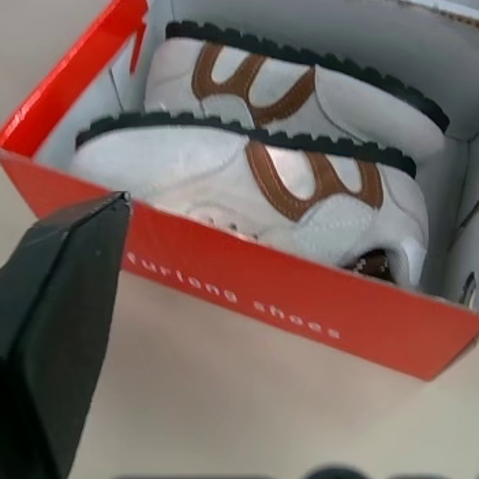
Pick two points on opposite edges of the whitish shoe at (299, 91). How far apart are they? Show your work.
True span ≈ 14.7 cm
Endpoints: (152, 64), (446, 119)
Span in the image = √((446 - 152)² + (119 - 64)²) = 299 px
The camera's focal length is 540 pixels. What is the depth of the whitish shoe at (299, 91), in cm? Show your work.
Distance = focal length · true span / span in the image = 540 · 14.7 / 299 = 26.5 cm
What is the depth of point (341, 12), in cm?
26.1
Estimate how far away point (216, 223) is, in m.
0.210
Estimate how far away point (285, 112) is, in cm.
25.6
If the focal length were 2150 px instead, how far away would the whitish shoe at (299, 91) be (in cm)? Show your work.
Distance = focal length · true span / span in the image = 2150 · 14.7 / 299 = 105.7 cm
